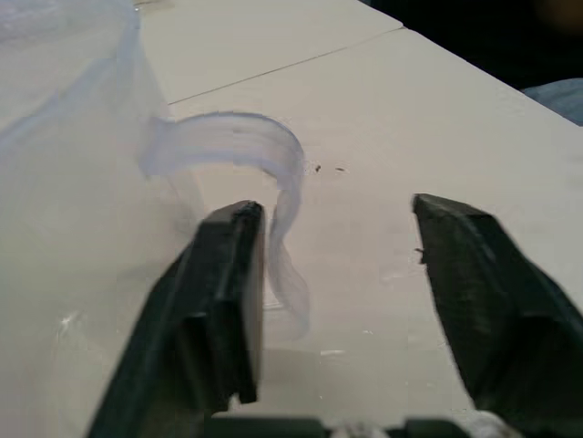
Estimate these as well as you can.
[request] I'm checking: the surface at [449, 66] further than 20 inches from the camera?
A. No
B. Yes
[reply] A.
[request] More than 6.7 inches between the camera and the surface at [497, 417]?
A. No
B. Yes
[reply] A.
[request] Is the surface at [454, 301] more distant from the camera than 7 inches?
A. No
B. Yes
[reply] A.
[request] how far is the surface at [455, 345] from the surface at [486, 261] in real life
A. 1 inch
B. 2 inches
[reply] A.
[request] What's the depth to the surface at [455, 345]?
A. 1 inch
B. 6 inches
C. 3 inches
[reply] C.
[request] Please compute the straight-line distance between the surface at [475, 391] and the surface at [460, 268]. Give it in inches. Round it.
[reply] 1 inch.
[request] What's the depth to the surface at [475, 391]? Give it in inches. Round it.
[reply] 3 inches.
